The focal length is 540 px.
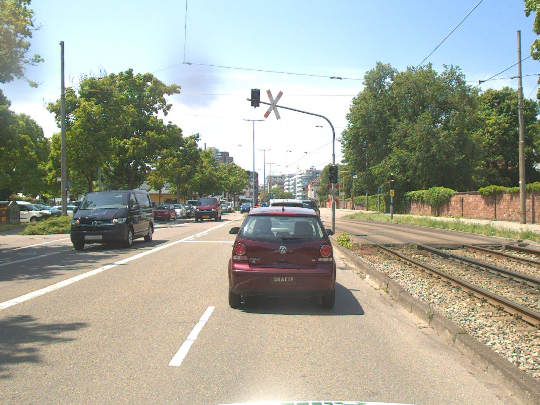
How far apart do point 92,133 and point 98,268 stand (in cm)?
2399

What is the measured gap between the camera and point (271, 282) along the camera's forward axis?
7.52m

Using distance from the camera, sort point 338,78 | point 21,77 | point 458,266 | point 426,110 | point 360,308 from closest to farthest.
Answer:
1. point 360,308
2. point 458,266
3. point 338,78
4. point 21,77
5. point 426,110

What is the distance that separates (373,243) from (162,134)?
33.8 m

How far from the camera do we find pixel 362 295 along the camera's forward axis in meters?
9.52

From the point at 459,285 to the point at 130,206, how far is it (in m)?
12.8

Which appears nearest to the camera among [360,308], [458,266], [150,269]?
[360,308]

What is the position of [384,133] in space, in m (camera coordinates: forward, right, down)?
(66.28, 14.07, -8.03)

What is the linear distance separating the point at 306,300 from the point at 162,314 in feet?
7.23

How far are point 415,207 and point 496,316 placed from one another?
175 feet

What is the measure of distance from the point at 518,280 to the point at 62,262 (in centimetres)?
1097

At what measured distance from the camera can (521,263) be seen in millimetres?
13647

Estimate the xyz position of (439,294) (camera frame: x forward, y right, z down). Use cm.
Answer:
(925, 292, 151)

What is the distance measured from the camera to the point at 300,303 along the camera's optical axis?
830 centimetres

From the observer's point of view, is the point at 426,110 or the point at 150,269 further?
the point at 426,110

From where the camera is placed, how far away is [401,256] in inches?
605

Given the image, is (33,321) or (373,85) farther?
(373,85)

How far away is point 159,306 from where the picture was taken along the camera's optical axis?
26.6 ft

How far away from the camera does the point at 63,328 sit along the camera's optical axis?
6.77m

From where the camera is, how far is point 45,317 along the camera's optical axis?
7487 millimetres

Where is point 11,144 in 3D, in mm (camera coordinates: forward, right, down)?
(37486, -17368, -3689)

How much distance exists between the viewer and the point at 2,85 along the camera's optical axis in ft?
66.3

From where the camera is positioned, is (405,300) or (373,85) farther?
(373,85)
